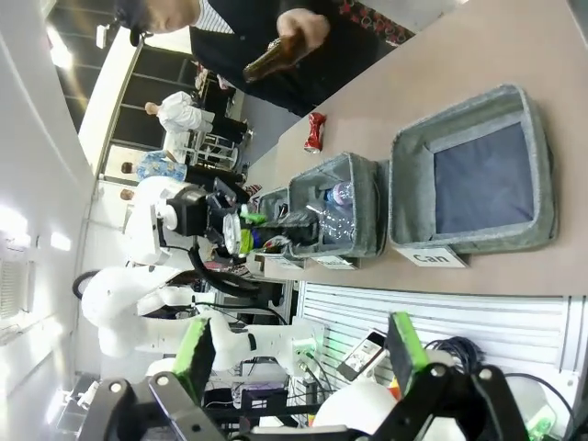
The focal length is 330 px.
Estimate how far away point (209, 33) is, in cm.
88.9
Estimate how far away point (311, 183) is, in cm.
92.0
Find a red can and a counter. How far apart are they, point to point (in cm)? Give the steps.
Red can: at (315, 130), depth ~ 101.8 cm
Counter: at (514, 54), depth ~ 42.9 cm
Gap in the image plane ~ 31.9 cm
Depth gap = 101.8 - 42.9 = 58.9 cm
Total distance = sqrt(gap in the image plane**2 + depth gap**2) = sqrt(31.9**2 + 58.9**2) = 67.0 cm
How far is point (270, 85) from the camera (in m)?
1.071
